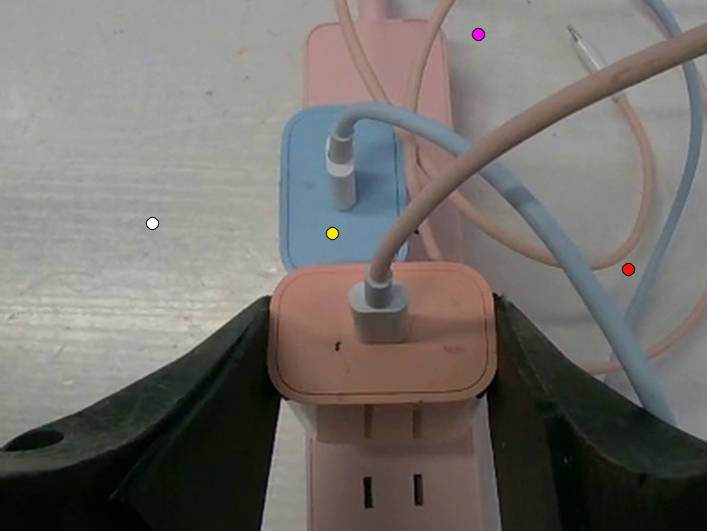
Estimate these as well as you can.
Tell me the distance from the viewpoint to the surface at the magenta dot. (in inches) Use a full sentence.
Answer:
The range from the camera to the surface at the magenta dot is 9in.
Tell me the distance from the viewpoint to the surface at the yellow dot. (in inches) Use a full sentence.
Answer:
The surface at the yellow dot sits 6in from the camera.
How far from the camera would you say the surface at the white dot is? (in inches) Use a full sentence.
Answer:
The surface at the white dot sits 9in from the camera.
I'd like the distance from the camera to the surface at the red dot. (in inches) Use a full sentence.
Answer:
The distance between the lens and the surface at the red dot is 8in.
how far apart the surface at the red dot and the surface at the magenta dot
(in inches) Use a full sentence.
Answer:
The 3D distance between the surface at the red dot and the surface at the magenta dot comes to 4in.
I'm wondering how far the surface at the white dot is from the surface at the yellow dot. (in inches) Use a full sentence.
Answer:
The distance of the surface at the yellow dot from the surface at the white dot is about 4in.
